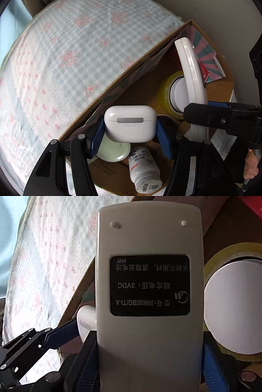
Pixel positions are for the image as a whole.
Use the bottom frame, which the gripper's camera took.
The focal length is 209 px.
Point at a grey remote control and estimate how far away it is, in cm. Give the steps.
Location: (148, 323)
Endpoints: (96, 328), (203, 329)
Size in the image = sqrt((203 - 96)^2 + (329 - 328)^2) = 107 px
Real size: about 5.2 cm
Depth = focal length * real size / size in the image = 209 * 5.2 / 107 = 10.2 cm
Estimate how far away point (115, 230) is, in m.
0.10
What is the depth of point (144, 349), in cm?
9.7
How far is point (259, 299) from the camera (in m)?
0.12
